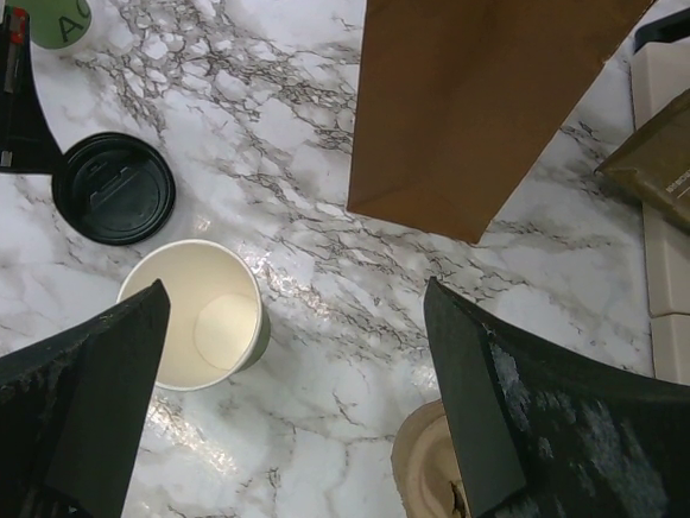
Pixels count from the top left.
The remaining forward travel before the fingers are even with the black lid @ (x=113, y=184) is 20.8 cm.
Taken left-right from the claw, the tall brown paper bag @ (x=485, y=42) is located 8.3 cm to the right.
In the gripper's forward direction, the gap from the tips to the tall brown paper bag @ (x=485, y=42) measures 11.6 cm.
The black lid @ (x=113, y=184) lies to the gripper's left.
